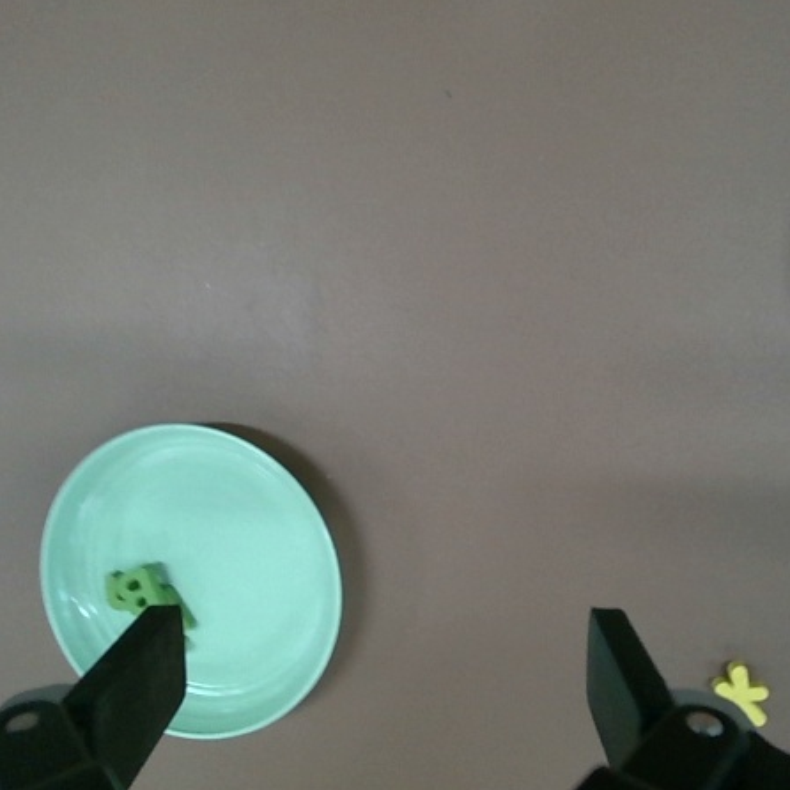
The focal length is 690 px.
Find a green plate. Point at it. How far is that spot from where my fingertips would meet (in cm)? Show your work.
Where the fingertips would meet: pixel (386, 646), depth ≈ 16.4 cm
Green plate: pixel (185, 498), depth ≈ 44.3 cm
Forward = object depth − fingertip depth = 44.3 − 16.4 = 27.9 cm
Right of the fingertips ≈ -14.7 cm
Down from the fingertips ≈ 1.0 cm
Distance = √(forward² + right² + down²) = √(27.9² + (-14.7)² + 1.0²) = 31.6 cm
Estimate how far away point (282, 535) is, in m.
0.43
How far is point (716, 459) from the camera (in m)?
0.39
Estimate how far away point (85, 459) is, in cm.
42.4
